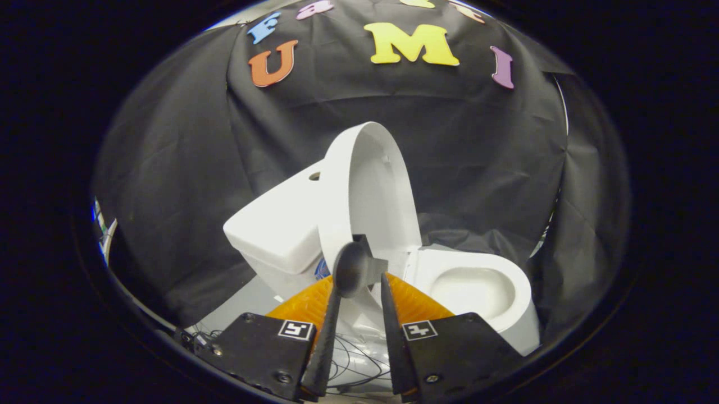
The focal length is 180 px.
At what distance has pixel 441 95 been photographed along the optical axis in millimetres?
652

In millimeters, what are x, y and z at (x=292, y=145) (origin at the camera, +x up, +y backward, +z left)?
(381, -899, 401)

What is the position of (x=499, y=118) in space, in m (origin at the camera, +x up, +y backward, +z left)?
(0.521, -0.629, -0.707)

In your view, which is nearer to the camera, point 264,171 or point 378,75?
point 378,75

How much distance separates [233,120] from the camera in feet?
2.461

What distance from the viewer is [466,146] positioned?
796 mm

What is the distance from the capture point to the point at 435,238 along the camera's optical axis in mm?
1207

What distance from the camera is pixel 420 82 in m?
0.627

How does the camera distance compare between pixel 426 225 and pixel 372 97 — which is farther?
pixel 426 225

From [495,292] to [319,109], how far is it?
116.1 cm

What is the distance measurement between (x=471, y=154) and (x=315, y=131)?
846mm

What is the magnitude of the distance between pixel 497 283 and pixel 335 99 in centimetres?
111.0

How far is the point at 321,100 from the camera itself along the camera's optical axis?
75.2 cm

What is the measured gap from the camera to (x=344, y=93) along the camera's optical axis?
0.716 m

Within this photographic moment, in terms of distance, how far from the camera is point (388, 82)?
655 millimetres

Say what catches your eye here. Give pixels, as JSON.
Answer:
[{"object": "tank", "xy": [275, 224]}]

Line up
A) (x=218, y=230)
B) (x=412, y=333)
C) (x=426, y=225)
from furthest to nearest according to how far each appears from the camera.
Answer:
1. (x=426, y=225)
2. (x=218, y=230)
3. (x=412, y=333)

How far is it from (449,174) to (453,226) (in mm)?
427
